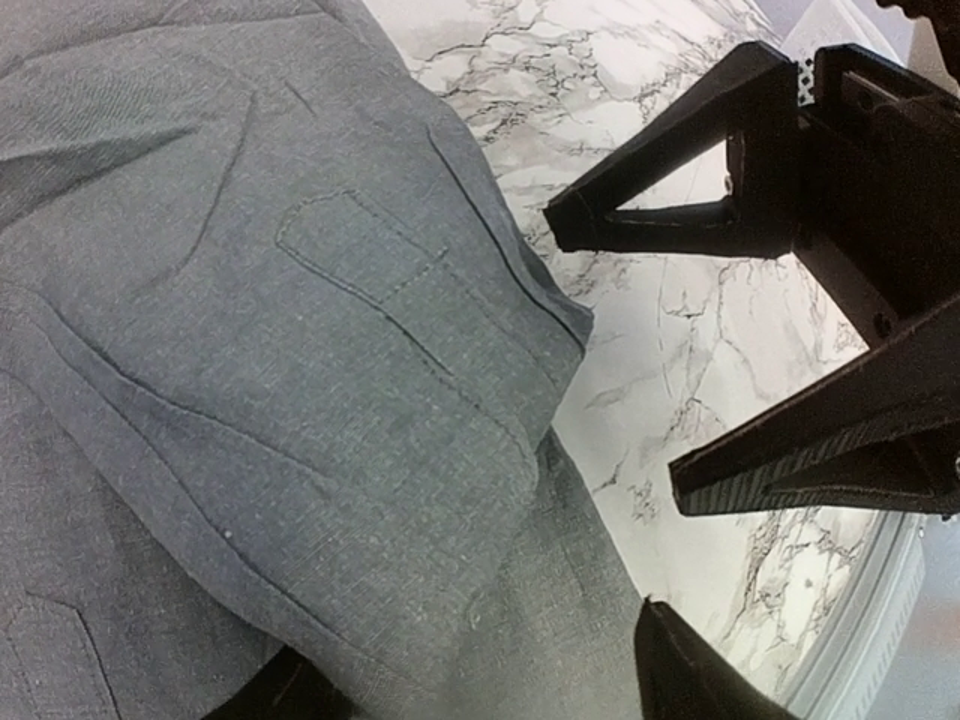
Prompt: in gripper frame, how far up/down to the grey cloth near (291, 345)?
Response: Up 0.052m.

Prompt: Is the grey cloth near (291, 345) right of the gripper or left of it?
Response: Left.

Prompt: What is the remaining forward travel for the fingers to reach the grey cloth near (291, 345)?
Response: Approximately 0.025m.

